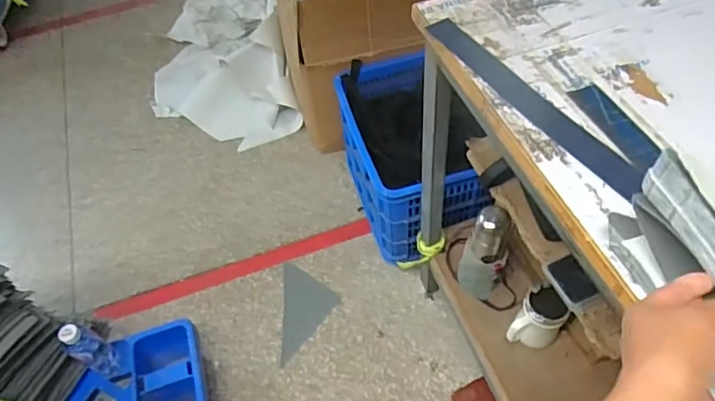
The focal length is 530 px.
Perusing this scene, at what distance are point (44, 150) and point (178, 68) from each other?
481 millimetres

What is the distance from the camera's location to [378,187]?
1.10 metres

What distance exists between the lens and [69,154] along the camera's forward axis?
63.04 inches

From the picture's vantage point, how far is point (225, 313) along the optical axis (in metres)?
1.28

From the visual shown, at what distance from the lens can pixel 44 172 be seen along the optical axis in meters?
1.55

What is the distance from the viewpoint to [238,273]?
135.1cm

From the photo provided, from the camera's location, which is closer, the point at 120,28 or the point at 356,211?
the point at 356,211

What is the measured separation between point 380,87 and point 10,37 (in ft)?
4.87

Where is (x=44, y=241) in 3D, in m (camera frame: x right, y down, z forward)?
(-0.851, 0.111, 1.447)

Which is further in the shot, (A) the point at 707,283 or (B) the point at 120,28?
(B) the point at 120,28

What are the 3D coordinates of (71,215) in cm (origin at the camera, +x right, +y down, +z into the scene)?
(-80.6, 4.2, 149.7)

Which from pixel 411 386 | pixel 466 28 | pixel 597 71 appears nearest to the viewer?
pixel 597 71

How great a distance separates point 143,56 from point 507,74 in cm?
159.0

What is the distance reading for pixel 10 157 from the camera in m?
1.57

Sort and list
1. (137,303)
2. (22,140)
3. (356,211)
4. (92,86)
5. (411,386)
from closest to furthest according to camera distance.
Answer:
(411,386)
(137,303)
(356,211)
(22,140)
(92,86)

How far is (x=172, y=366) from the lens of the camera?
1096 mm

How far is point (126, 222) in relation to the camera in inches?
57.88

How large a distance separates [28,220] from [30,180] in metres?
0.13

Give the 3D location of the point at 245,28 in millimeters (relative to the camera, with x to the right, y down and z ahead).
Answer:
(-388, -598, 1844)

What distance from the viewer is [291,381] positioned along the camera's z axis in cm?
118.3

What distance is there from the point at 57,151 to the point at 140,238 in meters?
0.44

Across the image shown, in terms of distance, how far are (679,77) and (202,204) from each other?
1196 millimetres

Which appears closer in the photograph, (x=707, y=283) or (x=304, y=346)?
(x=707, y=283)
